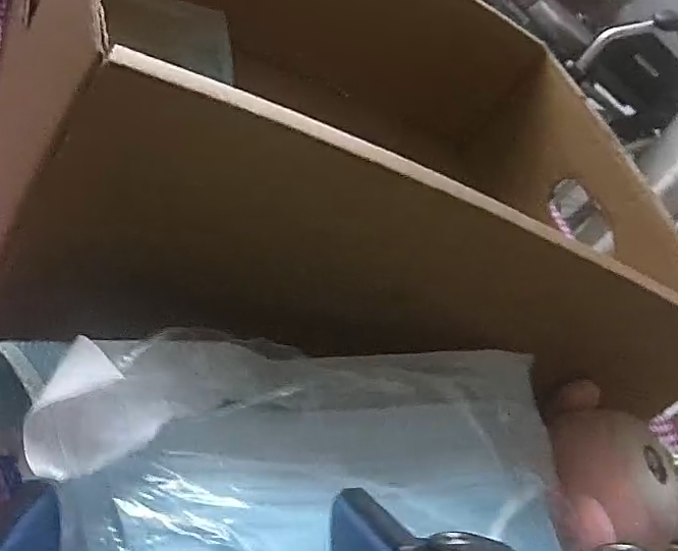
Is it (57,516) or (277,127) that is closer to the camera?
(57,516)

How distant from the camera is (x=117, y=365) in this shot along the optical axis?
0.16 meters

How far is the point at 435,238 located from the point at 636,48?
1.22 meters

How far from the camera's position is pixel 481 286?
26.6 centimetres

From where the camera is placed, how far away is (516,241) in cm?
25.4

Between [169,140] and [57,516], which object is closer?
[57,516]

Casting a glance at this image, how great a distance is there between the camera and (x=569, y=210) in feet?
1.63

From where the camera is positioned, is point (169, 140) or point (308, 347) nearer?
point (169, 140)

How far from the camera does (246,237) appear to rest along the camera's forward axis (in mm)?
218

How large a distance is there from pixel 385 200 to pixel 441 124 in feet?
1.14

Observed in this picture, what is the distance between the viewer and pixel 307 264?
23.5cm

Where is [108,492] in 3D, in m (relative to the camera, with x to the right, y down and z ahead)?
(-0.045, 0.043, 0.141)

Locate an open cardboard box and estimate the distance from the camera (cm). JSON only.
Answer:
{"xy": [296, 180], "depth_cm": 20.8}

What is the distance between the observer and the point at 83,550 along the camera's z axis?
13.3 centimetres

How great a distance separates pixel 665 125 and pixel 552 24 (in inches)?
10.94

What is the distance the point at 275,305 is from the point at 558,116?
0.34 meters

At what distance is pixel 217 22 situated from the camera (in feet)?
1.44

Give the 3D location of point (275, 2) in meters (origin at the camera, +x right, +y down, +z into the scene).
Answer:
(-0.034, -0.167, 0.446)

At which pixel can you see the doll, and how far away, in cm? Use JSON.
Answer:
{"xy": [617, 467], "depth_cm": 29.2}
